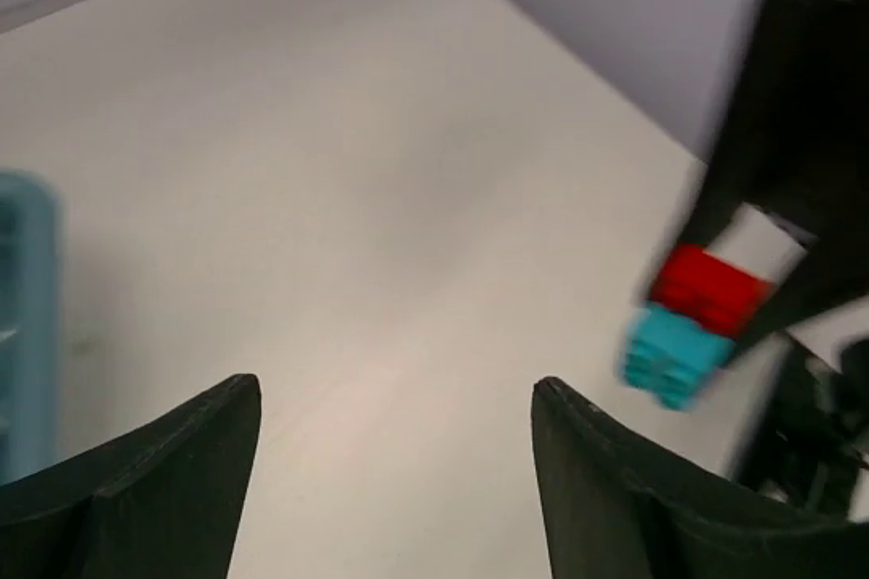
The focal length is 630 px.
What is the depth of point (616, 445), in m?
0.099
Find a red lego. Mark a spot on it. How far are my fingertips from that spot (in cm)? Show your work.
Where the fingertips would meet: pixel (390, 389), depth ≈ 14.9 cm
Red lego: pixel (703, 287), depth ≈ 22.4 cm
Forward = object depth - fingertip depth = 22.4 - 14.9 = 7.5 cm
Right of the fingertips ≈ 10.9 cm
Down from the fingertips ≈ -2.8 cm
Distance = sqrt(forward^2 + right^2 + down^2) = sqrt(7.5^2 + 10.9^2 + (-2.8)^2) = 13.5 cm
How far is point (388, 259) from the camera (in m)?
0.532
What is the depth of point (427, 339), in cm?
50.9
